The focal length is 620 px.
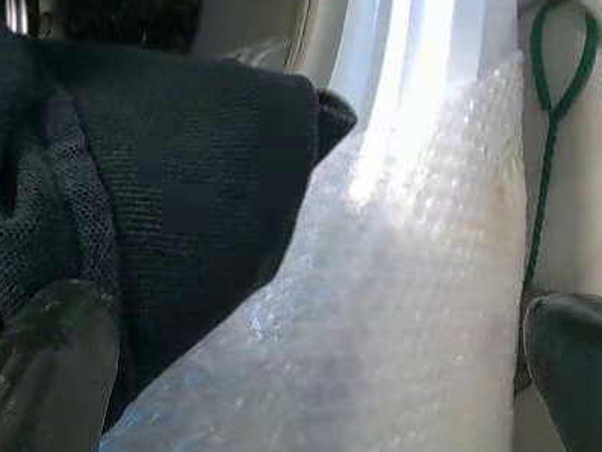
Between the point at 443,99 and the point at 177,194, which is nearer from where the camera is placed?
the point at 177,194

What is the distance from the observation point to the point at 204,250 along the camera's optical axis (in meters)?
0.12

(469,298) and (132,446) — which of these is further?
(469,298)

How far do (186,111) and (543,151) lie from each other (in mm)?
333

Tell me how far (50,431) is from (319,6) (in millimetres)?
183

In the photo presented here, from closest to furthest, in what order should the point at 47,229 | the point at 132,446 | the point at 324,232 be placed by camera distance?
the point at 47,229 → the point at 132,446 → the point at 324,232

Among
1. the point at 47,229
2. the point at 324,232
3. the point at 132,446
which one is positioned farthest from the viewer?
the point at 324,232

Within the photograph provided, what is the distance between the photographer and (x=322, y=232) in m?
0.20

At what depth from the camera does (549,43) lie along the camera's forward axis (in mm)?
378

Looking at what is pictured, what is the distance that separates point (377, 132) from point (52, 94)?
130 millimetres

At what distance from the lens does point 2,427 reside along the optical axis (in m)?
0.06

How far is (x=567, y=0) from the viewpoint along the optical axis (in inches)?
14.28

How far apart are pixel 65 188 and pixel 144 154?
0.02 metres

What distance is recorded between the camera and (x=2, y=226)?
0.312 feet

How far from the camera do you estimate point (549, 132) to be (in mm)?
397

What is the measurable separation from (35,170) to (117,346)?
33 millimetres

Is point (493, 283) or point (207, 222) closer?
point (207, 222)

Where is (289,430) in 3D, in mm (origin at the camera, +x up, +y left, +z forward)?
(-58, 3, 172)

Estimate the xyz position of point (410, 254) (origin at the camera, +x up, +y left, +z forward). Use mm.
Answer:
(-10, -38, 216)

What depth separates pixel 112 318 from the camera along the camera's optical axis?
3.71 inches

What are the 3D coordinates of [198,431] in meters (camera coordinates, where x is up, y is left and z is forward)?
(-0.053, 0.026, 0.155)

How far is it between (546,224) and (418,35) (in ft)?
0.74

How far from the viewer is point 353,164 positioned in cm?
21.3
